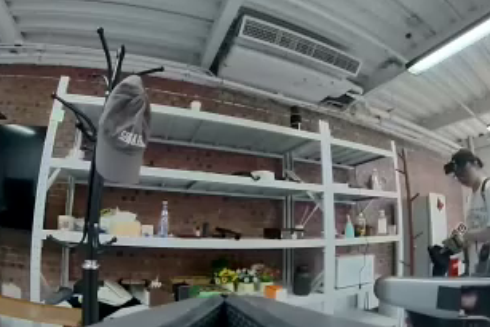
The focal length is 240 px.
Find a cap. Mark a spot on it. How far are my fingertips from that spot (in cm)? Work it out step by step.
Where the fingertips would meet: pixel (237, 290), depth ≈ 11.0 cm
Cap: pixel (125, 125), depth ≈ 55.8 cm
Forward = object depth - fingertip depth = 55.8 - 11.0 = 44.8 cm
Right of the fingertips ≈ -24.1 cm
Down from the fingertips ≈ -18.8 cm
Distance = √(forward² + right² + down²) = √(44.8² + (-24.1)² + (-18.8)²) = 54.2 cm
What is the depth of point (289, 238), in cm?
167.6
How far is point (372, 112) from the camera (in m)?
2.816
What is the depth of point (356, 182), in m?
2.820
